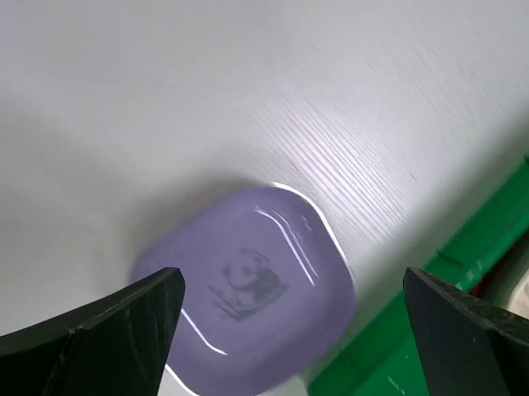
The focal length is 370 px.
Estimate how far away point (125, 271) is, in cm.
26.0
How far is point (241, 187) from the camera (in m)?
0.274
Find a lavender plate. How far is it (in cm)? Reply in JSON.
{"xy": [268, 304], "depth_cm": 29.9}
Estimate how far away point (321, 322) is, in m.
0.304
